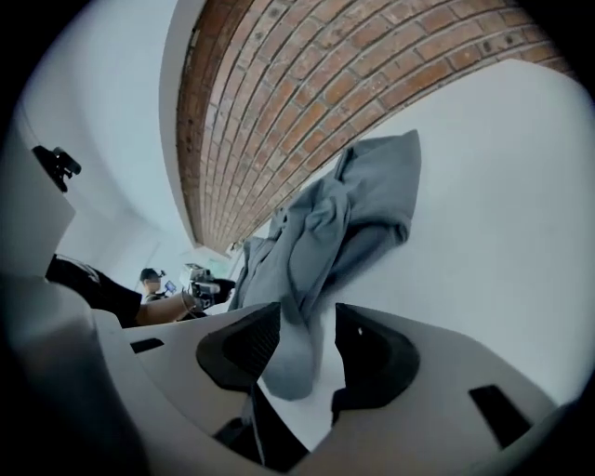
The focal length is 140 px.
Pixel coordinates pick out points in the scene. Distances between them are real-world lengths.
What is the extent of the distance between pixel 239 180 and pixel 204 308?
2.107 ft

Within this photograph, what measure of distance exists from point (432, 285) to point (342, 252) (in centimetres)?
9.0

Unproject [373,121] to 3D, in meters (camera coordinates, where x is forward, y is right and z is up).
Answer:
(0.328, 0.206, 0.353)

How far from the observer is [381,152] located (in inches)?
7.58

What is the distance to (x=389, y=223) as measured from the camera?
12.1 centimetres

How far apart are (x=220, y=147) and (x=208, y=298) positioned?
0.652m

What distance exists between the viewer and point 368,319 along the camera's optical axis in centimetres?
6.6

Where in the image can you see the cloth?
[292,358]

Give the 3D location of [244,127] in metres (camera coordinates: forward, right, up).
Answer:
(0.442, -0.236, 0.430)

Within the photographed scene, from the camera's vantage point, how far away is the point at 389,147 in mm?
181

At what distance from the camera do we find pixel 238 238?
1446mm

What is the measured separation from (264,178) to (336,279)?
2.118 feet

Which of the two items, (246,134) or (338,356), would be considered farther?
(246,134)

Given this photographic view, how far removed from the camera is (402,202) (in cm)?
12.5

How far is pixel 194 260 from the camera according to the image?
2281 mm

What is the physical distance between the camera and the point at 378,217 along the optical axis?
12.6cm

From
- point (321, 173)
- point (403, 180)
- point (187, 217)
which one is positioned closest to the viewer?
point (403, 180)

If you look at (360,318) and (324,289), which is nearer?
(360,318)
